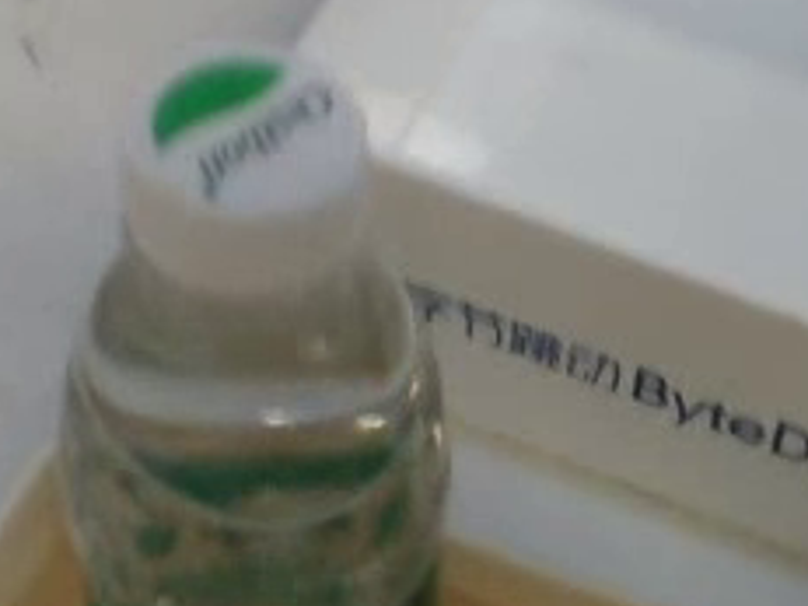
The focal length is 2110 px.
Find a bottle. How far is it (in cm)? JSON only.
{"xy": [250, 436], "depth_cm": 29.5}
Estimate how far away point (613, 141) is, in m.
0.521
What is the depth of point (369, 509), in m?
0.317
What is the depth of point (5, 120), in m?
0.502
